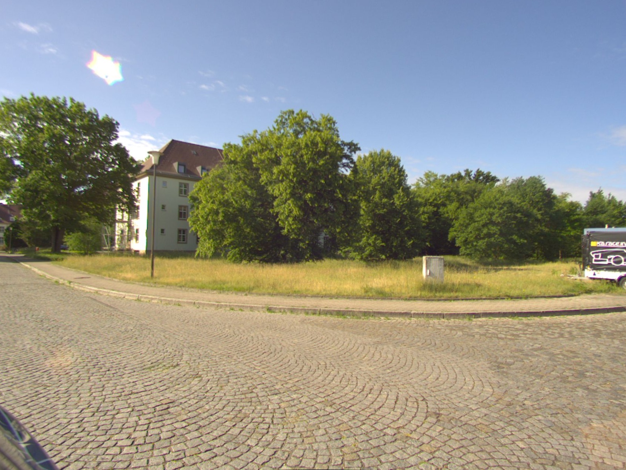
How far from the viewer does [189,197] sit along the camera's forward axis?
6073cm

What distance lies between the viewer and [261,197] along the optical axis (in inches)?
1225

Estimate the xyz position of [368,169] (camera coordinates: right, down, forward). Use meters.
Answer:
(6.04, -6.81, 41.86)

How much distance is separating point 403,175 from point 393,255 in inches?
343

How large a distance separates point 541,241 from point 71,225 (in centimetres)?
6017

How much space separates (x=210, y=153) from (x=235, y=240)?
44.3m

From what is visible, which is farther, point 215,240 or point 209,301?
point 215,240

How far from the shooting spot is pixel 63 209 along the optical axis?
138ft

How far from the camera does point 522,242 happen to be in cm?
4668

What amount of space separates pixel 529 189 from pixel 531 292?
53.4 metres

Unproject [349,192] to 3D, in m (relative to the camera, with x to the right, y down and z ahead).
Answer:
(2.53, -2.86, 26.89)

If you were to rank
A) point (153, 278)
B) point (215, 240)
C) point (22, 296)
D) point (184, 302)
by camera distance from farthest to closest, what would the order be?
point (215, 240), point (153, 278), point (22, 296), point (184, 302)

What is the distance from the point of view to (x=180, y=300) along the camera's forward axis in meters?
11.9

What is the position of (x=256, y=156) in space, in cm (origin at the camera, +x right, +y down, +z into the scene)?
(-437, -593, 3042)

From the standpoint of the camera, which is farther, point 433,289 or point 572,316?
point 433,289

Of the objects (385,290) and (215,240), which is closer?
(385,290)

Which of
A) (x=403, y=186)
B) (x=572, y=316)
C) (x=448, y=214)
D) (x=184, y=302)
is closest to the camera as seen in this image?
(x=572, y=316)

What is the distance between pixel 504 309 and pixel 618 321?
8.18 feet

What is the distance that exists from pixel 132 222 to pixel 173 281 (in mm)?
52062

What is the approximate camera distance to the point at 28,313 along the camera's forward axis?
918 centimetres

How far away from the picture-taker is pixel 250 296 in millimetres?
12252

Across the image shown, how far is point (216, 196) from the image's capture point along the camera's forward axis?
29345mm

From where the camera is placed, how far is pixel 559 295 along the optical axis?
40.4ft
